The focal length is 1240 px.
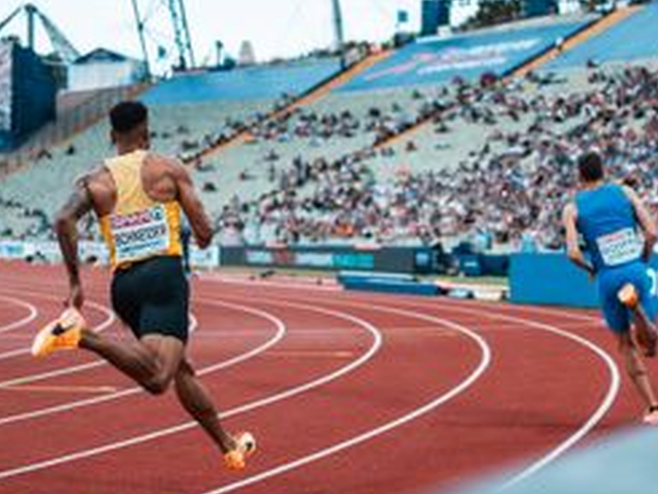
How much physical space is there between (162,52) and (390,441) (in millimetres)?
66758

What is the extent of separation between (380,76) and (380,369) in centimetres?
4444

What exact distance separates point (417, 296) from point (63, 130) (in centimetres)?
3958

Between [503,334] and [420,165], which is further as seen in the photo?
[420,165]

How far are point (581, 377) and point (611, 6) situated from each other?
44.9 m

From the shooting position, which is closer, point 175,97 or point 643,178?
point 643,178

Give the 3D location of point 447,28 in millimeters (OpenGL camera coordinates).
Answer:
(6027, 11186, -63171)

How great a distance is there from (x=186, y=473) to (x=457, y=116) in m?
41.1

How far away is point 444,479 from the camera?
26.1 ft

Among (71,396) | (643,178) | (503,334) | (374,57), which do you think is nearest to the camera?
(71,396)

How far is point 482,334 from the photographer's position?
18.7 meters

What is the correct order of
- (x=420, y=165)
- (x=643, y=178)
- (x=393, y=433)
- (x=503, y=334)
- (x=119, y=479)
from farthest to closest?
(x=420, y=165)
(x=643, y=178)
(x=503, y=334)
(x=393, y=433)
(x=119, y=479)

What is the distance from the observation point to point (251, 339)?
1826 cm

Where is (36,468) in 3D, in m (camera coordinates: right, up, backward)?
(-1.96, -1.48, -8.34)

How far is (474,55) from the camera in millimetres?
54863

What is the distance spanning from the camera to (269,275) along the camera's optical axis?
39026mm

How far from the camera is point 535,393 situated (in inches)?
477

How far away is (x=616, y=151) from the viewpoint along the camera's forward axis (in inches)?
1473

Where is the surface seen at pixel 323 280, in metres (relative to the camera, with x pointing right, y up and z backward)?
(-0.17, -0.95, -35.84)

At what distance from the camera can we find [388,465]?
8358 millimetres

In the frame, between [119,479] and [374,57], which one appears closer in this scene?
[119,479]

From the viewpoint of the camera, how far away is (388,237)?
4014cm

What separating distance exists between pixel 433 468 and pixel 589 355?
763 cm
